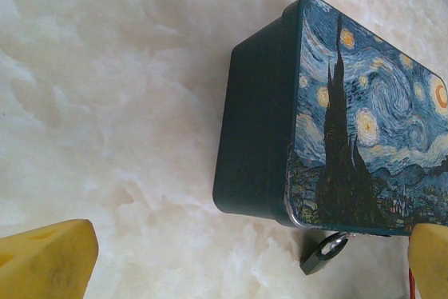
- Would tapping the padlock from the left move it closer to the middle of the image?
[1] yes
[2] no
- 2
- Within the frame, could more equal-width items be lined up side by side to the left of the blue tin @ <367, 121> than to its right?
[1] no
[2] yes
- 2
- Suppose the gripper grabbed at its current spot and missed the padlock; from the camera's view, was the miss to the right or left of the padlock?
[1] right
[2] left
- 2
